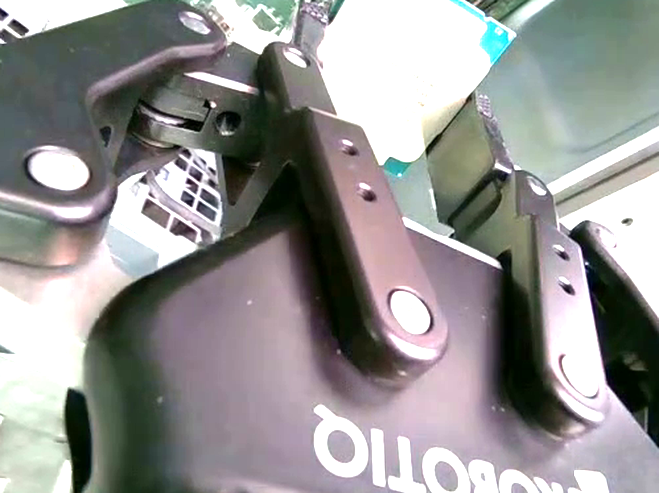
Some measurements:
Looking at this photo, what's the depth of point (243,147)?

10.5 cm

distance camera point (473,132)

12.9 cm

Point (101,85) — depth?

7.3 cm

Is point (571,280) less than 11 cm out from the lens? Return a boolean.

True

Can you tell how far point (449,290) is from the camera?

7.8 cm

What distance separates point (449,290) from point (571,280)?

2.3 cm

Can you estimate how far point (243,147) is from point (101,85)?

3.6 cm

